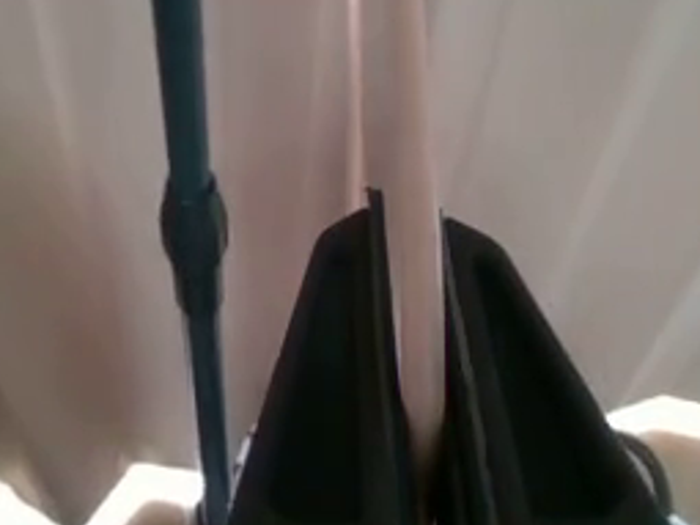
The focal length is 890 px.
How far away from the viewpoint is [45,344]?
89.1 cm

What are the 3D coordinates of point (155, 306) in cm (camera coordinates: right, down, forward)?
(-19.2, 4.4, 88.0)

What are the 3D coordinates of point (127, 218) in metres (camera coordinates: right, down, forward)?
(-0.191, -0.038, 0.768)

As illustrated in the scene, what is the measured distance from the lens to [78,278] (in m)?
0.82

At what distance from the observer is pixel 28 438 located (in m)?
1.02

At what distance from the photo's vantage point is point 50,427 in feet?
3.37

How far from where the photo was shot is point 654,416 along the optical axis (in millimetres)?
1310

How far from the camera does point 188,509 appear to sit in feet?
3.85

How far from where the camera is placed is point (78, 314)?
0.86 meters

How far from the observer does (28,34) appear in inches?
23.76

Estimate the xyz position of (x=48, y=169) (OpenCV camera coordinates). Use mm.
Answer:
(-235, -73, 694)

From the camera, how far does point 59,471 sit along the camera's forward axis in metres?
1.09
